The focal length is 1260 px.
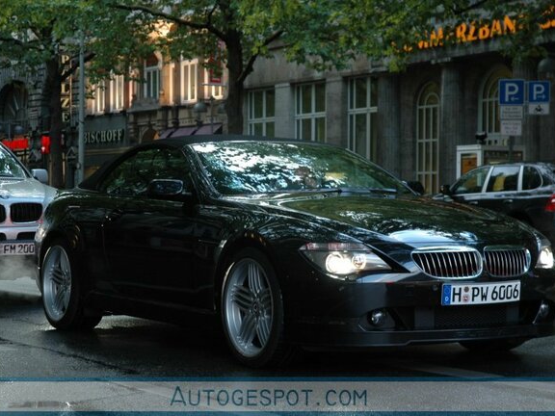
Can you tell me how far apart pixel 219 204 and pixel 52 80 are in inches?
1275

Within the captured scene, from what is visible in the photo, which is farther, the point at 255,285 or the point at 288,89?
the point at 288,89

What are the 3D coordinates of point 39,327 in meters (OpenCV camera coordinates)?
(-1.86, 0.93, 9.80)

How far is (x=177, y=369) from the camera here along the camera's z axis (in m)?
7.40

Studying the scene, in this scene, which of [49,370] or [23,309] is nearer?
[49,370]

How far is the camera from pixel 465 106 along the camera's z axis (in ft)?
110

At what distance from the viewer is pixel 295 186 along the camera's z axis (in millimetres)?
8187

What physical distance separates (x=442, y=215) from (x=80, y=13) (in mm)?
21911

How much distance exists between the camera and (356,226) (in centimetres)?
702

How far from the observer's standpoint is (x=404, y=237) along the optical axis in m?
6.95

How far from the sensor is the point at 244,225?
7471mm

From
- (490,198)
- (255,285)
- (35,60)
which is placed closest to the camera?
(255,285)

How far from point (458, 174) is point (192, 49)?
8.86 m

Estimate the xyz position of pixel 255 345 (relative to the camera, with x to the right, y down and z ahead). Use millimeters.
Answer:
(-127, 806, 7384)

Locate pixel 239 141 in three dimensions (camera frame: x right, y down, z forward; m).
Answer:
(-0.26, -0.46, 8.73)

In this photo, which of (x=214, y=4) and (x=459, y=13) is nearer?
(x=459, y=13)

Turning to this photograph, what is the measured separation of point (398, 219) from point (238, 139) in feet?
6.27

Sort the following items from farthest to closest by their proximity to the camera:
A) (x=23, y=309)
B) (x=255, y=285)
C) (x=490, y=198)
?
(x=490, y=198), (x=23, y=309), (x=255, y=285)

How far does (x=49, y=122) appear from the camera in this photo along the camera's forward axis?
53239 millimetres

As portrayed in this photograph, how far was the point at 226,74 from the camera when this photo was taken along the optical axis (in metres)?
44.6

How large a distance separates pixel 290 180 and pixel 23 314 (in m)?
3.68

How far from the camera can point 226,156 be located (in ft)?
27.7

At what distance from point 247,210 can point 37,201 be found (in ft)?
18.4
